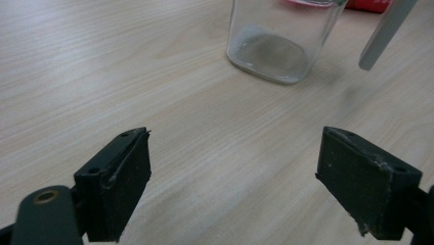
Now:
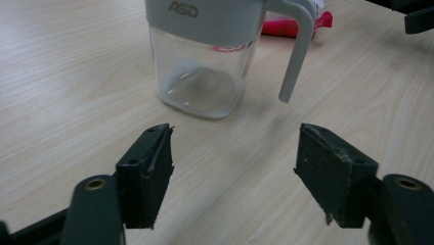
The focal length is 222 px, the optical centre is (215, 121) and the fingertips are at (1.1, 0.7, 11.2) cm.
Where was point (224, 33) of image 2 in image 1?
out of view
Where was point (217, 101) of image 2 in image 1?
[287, 67]
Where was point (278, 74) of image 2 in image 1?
[348, 45]
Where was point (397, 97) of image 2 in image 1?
out of view
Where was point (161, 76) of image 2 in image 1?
[233, 36]
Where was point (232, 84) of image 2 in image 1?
[302, 51]
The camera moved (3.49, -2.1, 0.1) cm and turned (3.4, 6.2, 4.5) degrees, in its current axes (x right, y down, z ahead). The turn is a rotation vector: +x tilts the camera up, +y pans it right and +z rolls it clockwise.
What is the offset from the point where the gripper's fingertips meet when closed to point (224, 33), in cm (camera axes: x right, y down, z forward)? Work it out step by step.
Match in image 1: out of view, so can't triangulate
Estimated depth: about 13.8 cm
Right of the camera = (x - centre x) * depth / focal length = (224 - 215) * 13.8 / 222 = 0.6 cm
Down from the camera = (y - centre y) * depth / focal length = (33 - 121) * 13.8 / 222 = -5.5 cm
From the fingertips = (right, down, depth) - fingertips = (0.6, -5.5, 13.8) - (1.1, 0.7, 11.2) = (-0.5, -6.2, 2.6) cm
Would the fingertips close on that exact spot? no
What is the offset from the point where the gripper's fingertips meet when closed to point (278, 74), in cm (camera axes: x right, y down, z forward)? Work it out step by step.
Match in image 1: (348, 45)
Lens distortion: small
Without the rotation = (348, 45) rotated by (-3.4, -6.2, -4.5) degrees = (310, 55)
Disparity in x = 310 - 278 = 32 px
Pixels from centre = 310 - 215 = 95 px
Depth = (focal length * move right - pixels from centre * move ahead) / disparity = (222 * 3.49 - 95 * 0.1) / 32 = (774.78 - 9.5) / 32 = 765.28 / 32 = 23.9 cm
Right of the camera = (x - centre x) * depth / focal length = (278 - 215) * 23.9 / 222 = 6.8 cm
Down from the camera = (y - centre y) * depth / focal length = (74 - 121) * 23.9 / 222 = -5.1 cm
From the fingertips = (right, down, depth) - fingertips = (6.8, -5.1, 23.9) - (1.1, 0.7, 11.2) = (5.7, -5.8, 12.7) cm
Would the fingertips close on that exact spot? no
